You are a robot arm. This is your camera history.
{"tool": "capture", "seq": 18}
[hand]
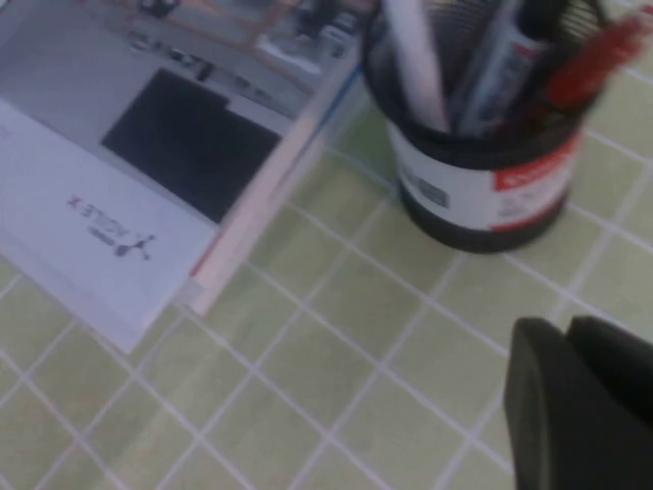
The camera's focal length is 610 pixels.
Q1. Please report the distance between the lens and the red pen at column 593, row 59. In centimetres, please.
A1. 20.1 centimetres

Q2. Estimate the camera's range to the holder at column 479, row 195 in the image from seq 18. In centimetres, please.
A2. 25.1 centimetres

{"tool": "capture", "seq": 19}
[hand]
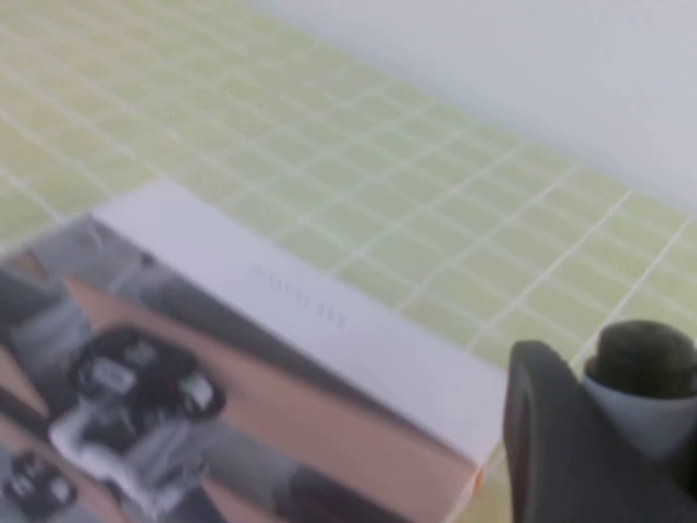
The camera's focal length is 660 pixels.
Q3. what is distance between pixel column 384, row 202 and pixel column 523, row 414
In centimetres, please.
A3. 38.7 centimetres

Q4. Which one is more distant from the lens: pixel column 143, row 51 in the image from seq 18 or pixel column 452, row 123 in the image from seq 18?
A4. Pixel column 143, row 51 in the image from seq 18

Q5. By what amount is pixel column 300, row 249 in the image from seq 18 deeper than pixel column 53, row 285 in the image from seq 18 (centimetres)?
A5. 4.3 centimetres

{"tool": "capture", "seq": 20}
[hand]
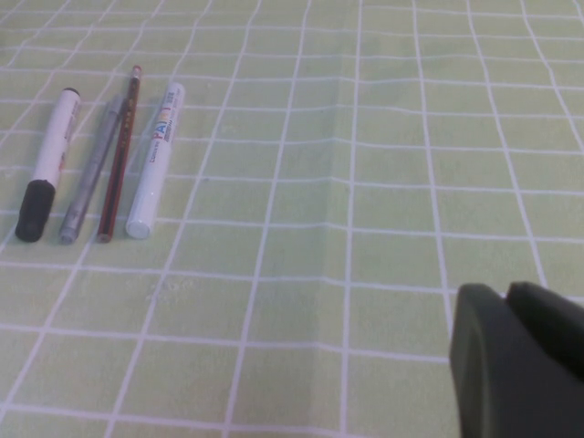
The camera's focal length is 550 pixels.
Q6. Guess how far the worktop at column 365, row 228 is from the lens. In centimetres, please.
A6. 30.6 centimetres

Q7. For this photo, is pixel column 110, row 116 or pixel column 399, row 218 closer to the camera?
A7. Pixel column 399, row 218

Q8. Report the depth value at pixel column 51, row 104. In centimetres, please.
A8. 41.3 centimetres

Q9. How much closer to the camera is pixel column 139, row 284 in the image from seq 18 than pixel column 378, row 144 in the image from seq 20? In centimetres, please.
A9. 9.1 centimetres

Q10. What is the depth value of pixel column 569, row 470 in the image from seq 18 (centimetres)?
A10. 6.3 centimetres

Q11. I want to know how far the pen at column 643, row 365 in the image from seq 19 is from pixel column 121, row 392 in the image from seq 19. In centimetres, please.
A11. 19.4 centimetres

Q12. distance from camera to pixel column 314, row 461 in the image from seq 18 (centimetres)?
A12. 28.3 centimetres

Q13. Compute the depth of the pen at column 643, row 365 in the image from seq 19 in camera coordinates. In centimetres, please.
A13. 9.8 centimetres

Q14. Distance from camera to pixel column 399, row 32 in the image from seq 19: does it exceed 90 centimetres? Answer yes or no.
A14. No

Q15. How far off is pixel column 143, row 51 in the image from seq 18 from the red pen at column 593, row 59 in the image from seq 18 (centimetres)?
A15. 21.8 centimetres

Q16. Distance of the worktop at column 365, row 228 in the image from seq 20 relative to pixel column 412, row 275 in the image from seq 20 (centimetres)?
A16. 4.0 centimetres

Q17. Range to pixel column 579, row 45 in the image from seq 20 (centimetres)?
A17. 44.9 centimetres

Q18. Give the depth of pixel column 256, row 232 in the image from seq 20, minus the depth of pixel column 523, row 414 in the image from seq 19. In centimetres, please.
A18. 20.6 centimetres

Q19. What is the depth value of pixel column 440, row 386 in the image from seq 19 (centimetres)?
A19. 26.3 centimetres

